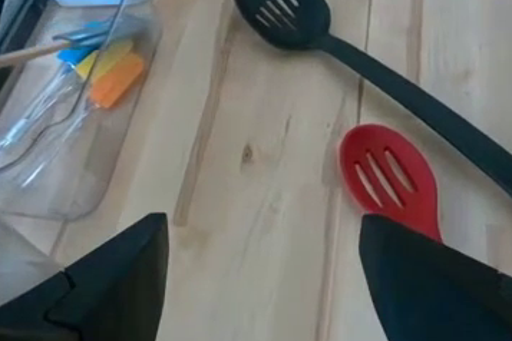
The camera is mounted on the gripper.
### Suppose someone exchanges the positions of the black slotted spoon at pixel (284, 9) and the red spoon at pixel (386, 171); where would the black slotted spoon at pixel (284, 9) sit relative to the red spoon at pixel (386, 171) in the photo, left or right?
right

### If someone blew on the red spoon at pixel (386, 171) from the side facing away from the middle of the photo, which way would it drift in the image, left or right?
left

